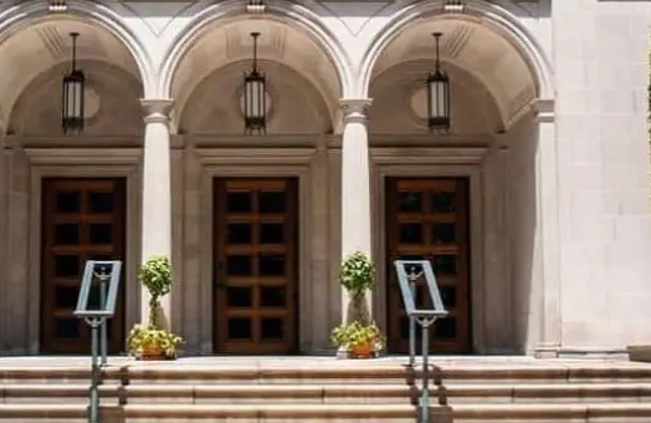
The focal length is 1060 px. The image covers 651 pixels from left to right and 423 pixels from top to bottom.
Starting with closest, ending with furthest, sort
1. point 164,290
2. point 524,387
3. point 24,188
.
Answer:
1. point 524,387
2. point 164,290
3. point 24,188

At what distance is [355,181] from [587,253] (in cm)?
323

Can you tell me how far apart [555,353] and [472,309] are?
290cm

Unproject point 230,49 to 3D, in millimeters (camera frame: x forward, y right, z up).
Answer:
(16037, -1443, 2463)

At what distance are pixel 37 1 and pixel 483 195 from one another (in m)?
7.55

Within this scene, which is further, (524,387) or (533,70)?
(533,70)

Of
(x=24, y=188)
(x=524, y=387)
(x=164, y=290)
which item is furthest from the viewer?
(x=24, y=188)

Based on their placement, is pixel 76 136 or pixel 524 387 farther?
pixel 76 136

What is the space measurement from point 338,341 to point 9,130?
21.7ft

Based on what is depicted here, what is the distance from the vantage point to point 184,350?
53.3 feet

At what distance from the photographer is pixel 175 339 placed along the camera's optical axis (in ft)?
44.6

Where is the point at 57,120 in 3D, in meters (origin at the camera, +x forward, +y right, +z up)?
(16.97, -4.34, 1.48)

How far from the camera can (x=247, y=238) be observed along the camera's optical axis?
1713 cm

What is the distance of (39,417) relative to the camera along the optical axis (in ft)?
33.5

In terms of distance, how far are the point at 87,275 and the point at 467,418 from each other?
4.07 meters

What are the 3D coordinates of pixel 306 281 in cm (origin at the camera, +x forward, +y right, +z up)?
(1682, -31, -111)

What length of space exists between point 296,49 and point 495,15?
9.71 feet

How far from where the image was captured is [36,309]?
54.4ft

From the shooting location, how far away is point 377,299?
17.0 meters

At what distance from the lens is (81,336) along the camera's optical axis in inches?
659

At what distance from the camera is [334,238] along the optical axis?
16.7 m

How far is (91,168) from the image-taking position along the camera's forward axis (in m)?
17.0

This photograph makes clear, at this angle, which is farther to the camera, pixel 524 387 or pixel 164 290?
pixel 164 290
